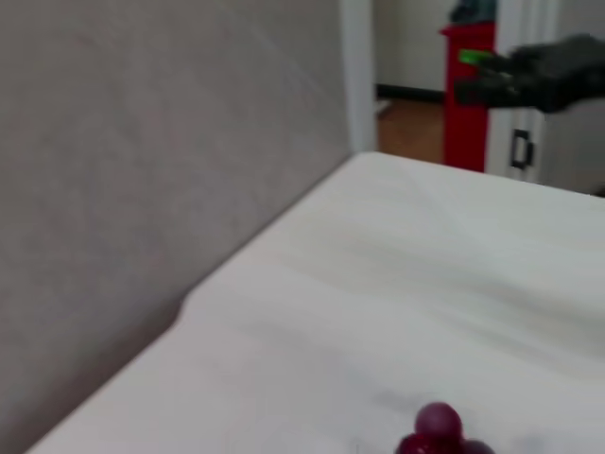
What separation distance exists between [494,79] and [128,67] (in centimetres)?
34.9

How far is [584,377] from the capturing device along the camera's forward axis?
53.7cm

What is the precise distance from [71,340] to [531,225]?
1.815 ft

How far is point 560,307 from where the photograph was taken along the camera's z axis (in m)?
0.609

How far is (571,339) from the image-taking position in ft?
1.886

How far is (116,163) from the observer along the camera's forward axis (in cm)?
57.8

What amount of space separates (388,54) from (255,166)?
7.660 ft

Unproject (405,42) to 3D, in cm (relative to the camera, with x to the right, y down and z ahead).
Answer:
(52.4, -90.3, 278.9)

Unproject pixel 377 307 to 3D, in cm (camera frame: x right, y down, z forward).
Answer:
(9.1, 8.8, 64.5)

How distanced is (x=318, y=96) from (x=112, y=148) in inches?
13.81

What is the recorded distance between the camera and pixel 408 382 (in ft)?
1.835

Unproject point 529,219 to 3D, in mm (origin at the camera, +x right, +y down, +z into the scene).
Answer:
(295, -12, 733)

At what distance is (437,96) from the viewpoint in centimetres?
283.9

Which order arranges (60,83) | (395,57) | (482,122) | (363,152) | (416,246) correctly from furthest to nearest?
(395,57), (482,122), (363,152), (416,246), (60,83)

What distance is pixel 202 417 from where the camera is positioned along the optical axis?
0.558m

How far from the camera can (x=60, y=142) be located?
52.2cm

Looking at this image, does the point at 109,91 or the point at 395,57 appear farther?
the point at 395,57

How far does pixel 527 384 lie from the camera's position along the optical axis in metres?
0.539

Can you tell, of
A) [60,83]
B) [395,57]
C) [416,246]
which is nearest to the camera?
[60,83]

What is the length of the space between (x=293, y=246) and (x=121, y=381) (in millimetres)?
271

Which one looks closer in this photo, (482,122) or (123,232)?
(123,232)

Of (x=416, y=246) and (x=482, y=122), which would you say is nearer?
(x=416, y=246)

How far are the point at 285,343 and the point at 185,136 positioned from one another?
0.253 meters
